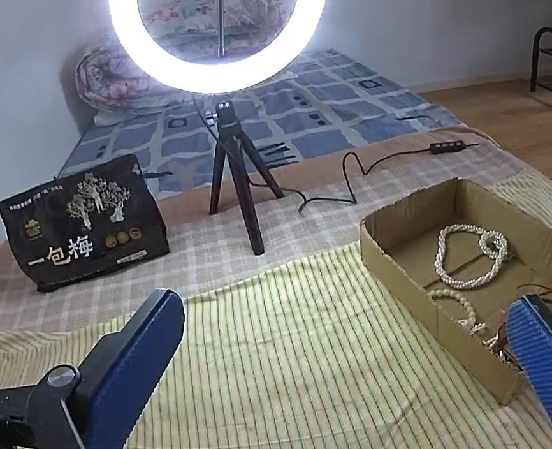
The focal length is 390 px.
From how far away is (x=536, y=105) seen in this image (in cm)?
154.2

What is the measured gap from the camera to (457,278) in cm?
41.6

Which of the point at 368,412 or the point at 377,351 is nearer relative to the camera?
the point at 368,412

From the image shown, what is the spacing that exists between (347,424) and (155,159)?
72.7 cm

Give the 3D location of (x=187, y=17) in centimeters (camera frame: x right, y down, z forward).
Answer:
(-28.6, -60.1, 103.7)

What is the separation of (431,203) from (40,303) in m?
0.57

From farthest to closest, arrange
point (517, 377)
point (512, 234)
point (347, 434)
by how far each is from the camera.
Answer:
point (512, 234)
point (347, 434)
point (517, 377)

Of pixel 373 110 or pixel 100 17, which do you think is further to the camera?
pixel 100 17

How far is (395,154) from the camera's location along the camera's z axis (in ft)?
2.24

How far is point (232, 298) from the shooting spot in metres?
0.47

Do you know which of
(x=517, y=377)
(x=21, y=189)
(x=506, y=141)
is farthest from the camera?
(x=506, y=141)

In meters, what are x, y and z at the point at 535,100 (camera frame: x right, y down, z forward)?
(1.301, -0.614, 1.601)

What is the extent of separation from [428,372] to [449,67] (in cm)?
190.9

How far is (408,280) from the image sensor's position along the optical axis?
358mm

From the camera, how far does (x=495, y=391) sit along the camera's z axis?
28.9 centimetres

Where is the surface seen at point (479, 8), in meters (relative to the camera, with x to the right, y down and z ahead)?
(1.032, -1.124, 1.625)

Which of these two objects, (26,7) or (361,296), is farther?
(26,7)

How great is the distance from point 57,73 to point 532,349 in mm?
1287

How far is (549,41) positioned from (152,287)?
223.8cm

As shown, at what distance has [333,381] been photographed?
0.35 metres

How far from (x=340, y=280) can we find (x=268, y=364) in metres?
0.14

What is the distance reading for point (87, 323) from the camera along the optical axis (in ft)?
1.52

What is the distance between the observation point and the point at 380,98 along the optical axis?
100.0cm
